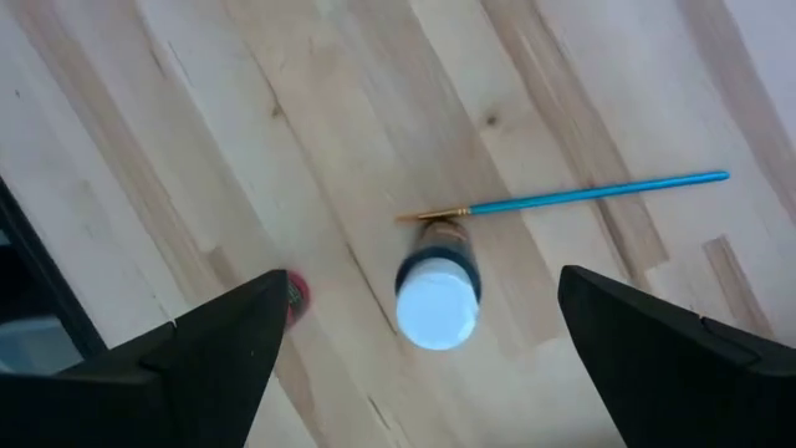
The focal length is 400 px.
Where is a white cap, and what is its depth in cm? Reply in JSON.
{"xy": [438, 303], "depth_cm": 13.0}
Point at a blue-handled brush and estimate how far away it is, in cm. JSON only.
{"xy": [592, 193], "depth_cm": 21.2}
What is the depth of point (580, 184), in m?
0.213
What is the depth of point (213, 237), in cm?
24.4
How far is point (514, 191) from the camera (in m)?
0.218
